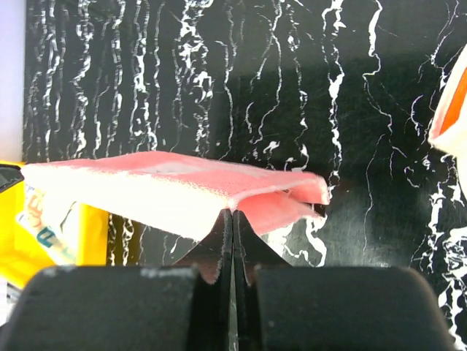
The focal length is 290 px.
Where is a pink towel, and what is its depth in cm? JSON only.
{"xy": [174, 193], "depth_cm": 17.5}
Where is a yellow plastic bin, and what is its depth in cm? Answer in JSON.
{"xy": [23, 257], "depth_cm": 65.5}
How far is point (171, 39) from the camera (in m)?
0.445
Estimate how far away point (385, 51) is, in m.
0.300
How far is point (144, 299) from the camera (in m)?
0.032
